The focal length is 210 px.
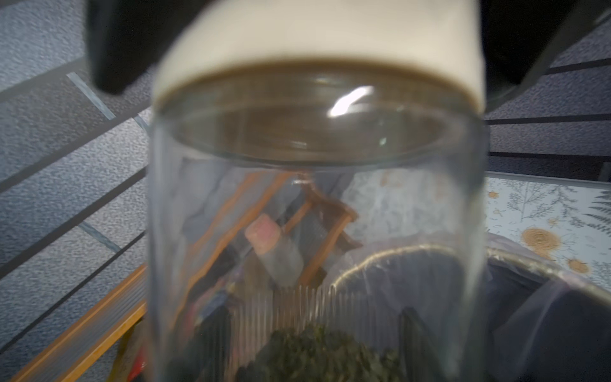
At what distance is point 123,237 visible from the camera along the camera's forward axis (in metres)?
0.392

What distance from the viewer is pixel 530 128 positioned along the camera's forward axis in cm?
46.0

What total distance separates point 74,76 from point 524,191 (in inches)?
33.04

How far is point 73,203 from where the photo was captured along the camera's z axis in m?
0.345

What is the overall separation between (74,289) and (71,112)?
273mm

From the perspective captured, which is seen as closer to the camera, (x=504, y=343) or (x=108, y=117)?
(x=504, y=343)

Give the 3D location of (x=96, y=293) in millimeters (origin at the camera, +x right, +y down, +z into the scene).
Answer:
(-376, 172, 379)

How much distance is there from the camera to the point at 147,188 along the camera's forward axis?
1.324 ft

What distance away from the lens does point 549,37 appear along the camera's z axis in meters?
0.060

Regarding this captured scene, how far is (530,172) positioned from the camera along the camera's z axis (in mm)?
511

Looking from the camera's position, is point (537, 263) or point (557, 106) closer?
point (537, 263)

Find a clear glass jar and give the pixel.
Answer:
(314, 214)

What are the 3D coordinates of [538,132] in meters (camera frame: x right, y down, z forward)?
(0.490, -0.114, 0.457)

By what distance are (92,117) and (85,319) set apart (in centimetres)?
28.3

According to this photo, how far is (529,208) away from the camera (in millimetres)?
422

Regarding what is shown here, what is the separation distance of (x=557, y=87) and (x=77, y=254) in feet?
2.921

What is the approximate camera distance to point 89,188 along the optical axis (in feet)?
1.164

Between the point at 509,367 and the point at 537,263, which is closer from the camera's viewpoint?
the point at 537,263
